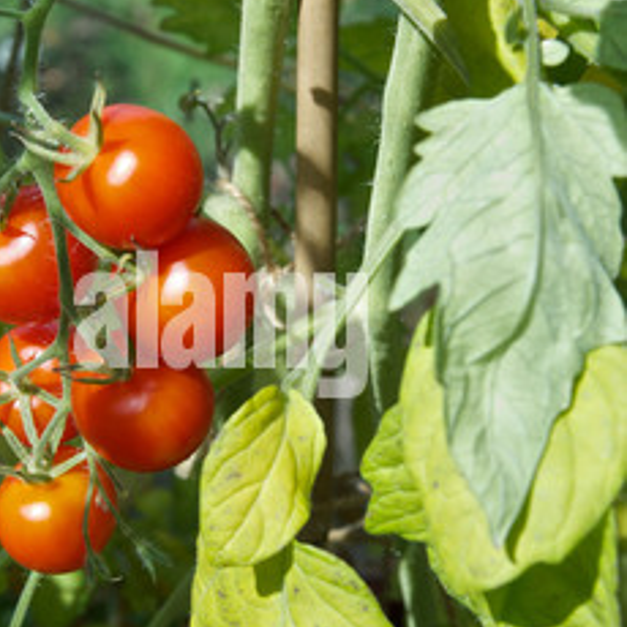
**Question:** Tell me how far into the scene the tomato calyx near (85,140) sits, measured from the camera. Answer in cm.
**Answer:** roughly 42.3cm

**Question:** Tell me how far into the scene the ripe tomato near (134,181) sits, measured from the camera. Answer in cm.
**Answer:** roughly 42.3cm

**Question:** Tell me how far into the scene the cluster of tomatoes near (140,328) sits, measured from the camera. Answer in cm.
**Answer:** roughly 44.5cm

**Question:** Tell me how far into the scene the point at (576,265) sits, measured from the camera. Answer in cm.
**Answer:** roughly 37.4cm

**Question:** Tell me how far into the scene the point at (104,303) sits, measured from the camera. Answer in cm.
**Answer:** roughly 44.6cm

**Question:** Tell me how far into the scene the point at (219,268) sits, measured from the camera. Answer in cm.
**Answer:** roughly 43.6cm

